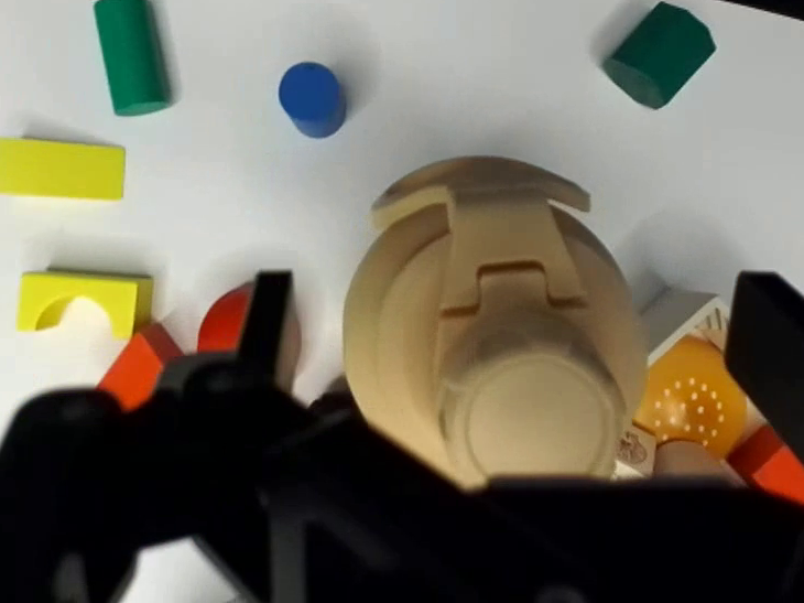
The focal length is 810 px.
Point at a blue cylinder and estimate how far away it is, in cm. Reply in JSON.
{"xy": [308, 94], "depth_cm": 40.4}
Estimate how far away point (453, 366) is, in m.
0.185
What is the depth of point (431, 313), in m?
0.204
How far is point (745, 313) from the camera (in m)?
0.152
